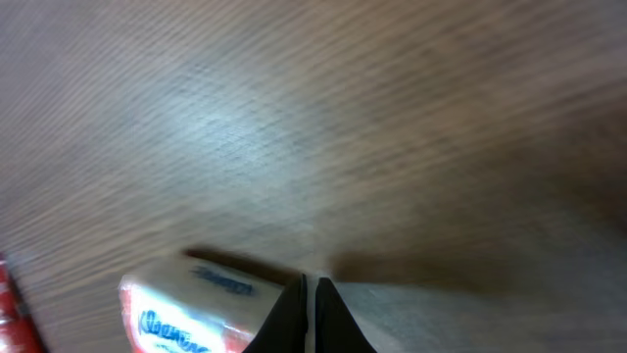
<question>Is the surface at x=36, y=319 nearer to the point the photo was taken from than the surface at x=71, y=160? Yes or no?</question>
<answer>no</answer>
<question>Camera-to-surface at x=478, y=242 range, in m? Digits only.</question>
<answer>0.085</answer>
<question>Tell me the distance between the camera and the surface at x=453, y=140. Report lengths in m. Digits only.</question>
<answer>0.081</answer>
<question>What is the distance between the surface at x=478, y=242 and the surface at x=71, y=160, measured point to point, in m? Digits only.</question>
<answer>0.159</answer>
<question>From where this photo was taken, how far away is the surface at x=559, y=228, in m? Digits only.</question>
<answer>0.077</answer>
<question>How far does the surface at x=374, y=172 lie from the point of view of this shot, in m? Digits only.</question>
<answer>0.090</answer>
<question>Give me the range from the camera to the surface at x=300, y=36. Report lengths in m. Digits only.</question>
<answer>0.088</answer>
